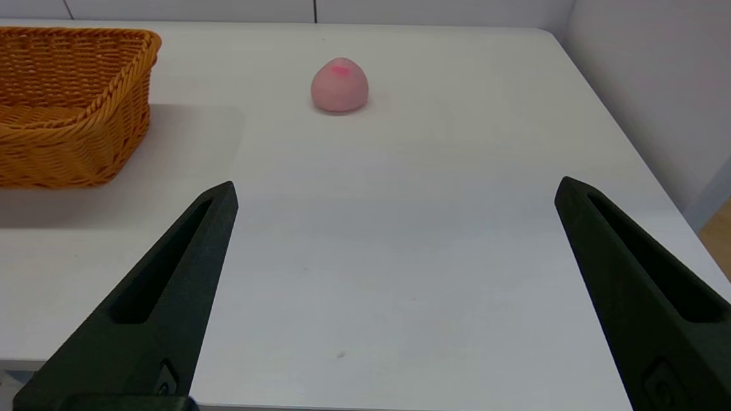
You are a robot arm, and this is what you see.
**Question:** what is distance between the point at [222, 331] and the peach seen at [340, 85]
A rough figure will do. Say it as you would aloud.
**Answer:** Twenty-nine centimetres

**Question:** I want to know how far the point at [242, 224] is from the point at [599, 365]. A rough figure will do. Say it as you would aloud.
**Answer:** Twenty-eight centimetres

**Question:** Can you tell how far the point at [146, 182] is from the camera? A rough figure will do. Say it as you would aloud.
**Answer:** Thirty-nine centimetres

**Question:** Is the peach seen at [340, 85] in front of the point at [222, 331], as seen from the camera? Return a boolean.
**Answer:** False

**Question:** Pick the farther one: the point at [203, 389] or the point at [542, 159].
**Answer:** The point at [542, 159]

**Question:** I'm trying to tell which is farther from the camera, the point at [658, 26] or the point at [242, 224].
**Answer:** The point at [658, 26]

